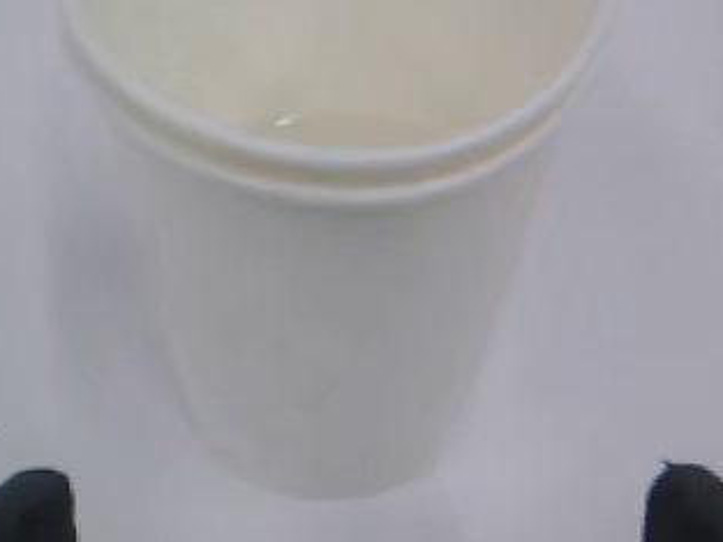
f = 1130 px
- Point (363,33) and point (640,204): which is further from the camera?
- point (363,33)
- Compute the depth of point (516,146) in camera coordinates. [mm]
- 240 millimetres
- Estimate how far point (640,204) lies from point (435,317) in the physical scene. [mm]
- 64 millimetres
- Between point (634,370) and point (185,38), what's closest to the camera?
- point (634,370)
